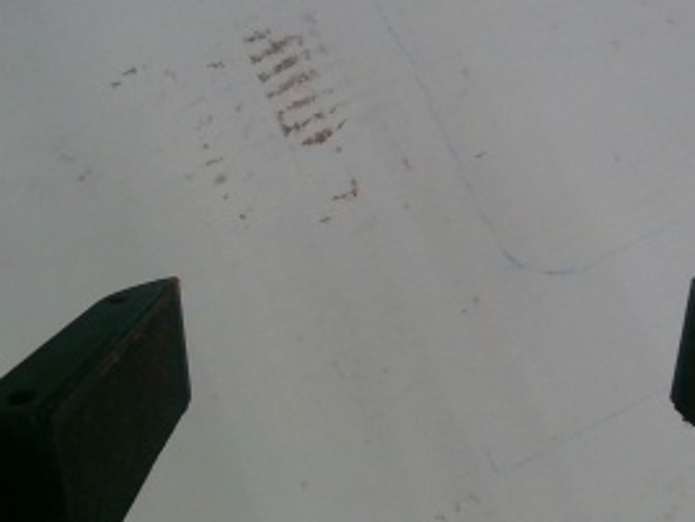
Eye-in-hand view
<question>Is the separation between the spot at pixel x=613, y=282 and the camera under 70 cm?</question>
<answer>yes</answer>
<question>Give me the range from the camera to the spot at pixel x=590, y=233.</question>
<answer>28.7 cm</answer>
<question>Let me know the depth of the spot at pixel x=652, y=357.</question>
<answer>27.5 cm</answer>
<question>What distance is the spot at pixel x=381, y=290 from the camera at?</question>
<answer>28.0 cm</answer>
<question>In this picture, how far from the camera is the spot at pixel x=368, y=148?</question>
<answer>29.4 cm</answer>
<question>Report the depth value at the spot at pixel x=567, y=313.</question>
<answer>27.9 cm</answer>
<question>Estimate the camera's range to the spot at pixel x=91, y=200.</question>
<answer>28.8 cm</answer>
